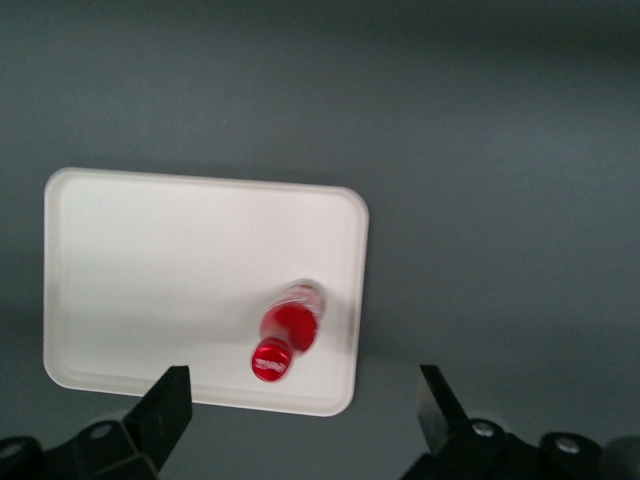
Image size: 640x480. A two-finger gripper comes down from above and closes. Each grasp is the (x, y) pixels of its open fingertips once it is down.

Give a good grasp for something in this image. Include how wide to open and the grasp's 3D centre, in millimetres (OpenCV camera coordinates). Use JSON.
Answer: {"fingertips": [[254, 324], [306, 362]], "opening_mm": 51, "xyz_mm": [-35, 81, 303]}

